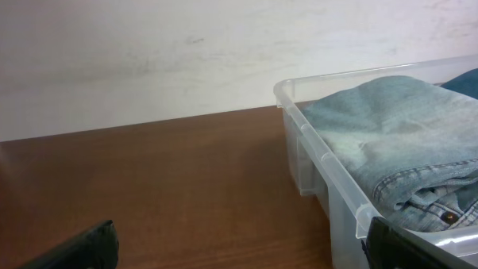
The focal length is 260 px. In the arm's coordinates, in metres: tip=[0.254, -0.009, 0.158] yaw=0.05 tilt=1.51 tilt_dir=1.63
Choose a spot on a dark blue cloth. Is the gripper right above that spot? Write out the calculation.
Dark blue cloth: pixel (476, 84)
Spot straight below the gripper: below the image
Error right in the image ≈ 0.304 m
Error up in the image ≈ 0.269 m
Image right, in the arm's axes = (cos(yaw), sin(yaw)) = (cos(0.05), sin(0.05)) = (0.999, 0.050)
Image up, in the arm's axes = (-sin(yaw), cos(yaw)) = (-0.050, 0.999)
Move = error right * image right + error up * image up = 0.304 * (0.999, 0.050) + 0.269 * (-0.050, 0.999) = (0.290, 0.284) m
Goal = tip + move = (0.254, -0.009) + (0.290, 0.284) = (0.544, 0.275) m
Length of the move = sqrt(0.290^2 + 0.284^2) = 0.406 m
Lined up (within 0.02 m)? 0.406 >= 0.02, so no
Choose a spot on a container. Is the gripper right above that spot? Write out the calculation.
Container: pixel (318, 165)
Spot straight below the gripper: below the image
Error right in the image ≈ 0.054 m
Error up in the image ≈ 0.101 m
Image right, in the arm's axes = (cos(yaw), sin(yaw)) = (cos(0.05), sin(0.05)) = (0.999, 0.050)
Image up, in the arm's axes = (-sin(yaw), cos(yaw)) = (-0.050, 0.999)
Move = error right * image right + error up * image up = 0.054 * (0.999, 0.050) + 0.101 * (-0.050, 0.999) = (0.049, 0.104) m
Goal = tip + move = (0.254, -0.009) + (0.049, 0.104) = (0.303, 0.095) m
Length of the move = sqrt(0.049^2 + 0.104^2) = 0.115 m
Lined up (within 0.02 m)? 0.115 >= 0.02, so no
